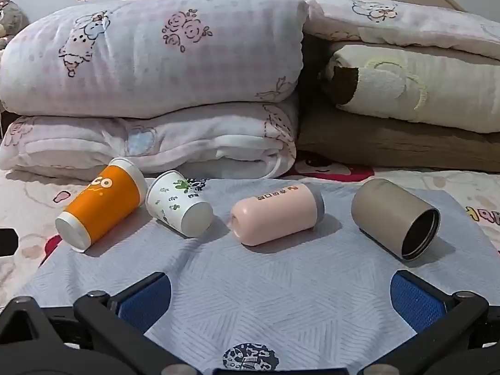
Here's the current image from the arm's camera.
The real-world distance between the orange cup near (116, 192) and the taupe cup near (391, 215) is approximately 37.2cm.
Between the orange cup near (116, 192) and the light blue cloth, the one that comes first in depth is the light blue cloth.
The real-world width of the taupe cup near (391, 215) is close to 7.4cm.
